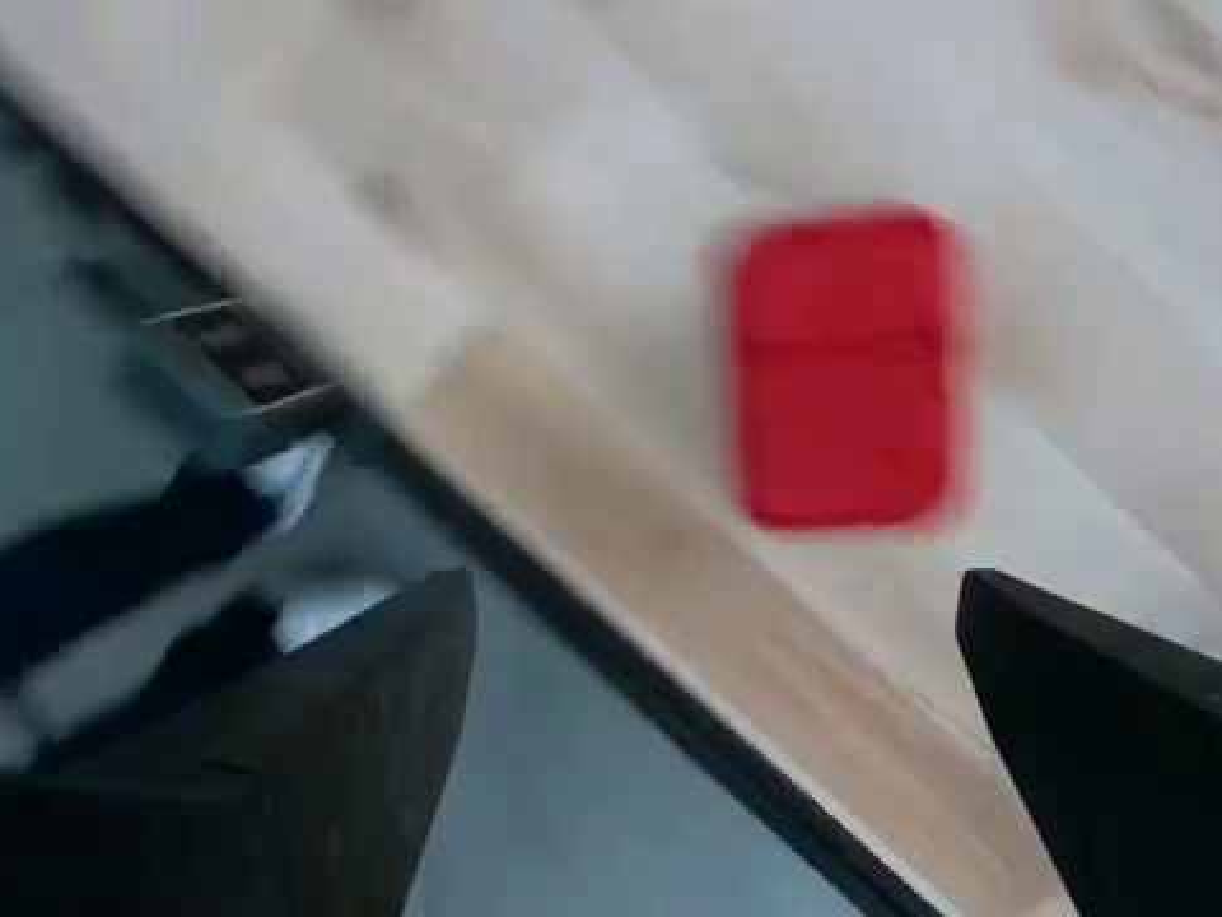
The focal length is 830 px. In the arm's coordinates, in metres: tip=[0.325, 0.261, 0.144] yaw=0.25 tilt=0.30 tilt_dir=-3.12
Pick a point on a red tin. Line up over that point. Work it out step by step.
Red tin: pixel (849, 370)
Going straight down, the gripper lands at: (791, 461)
Offset right in the image: about 0.011 m
Offset up in the image: about 0.019 m
Image right, in the arm's axes = (cos(yaw), sin(yaw)) = (cos(0.25), sin(0.25)) = (0.969, 0.247)
Image up, in the arm's axes = (-sin(yaw), cos(yaw)) = (-0.247, 0.969)
Move = offset right * image right + offset up * image up = 0.011 * (0.969, 0.247) + 0.019 * (-0.247, 0.969) = (0.006, 0.021) m
New position = tip + move = (0.325, 0.261) + (0.006, 0.021) = (0.331, 0.282) m
Distance to move = sqrt(0.006^2 + 0.021^2) = 0.022 m
Lined up before moving (within 0.02 m)? 0.022 >= 0.02, so no
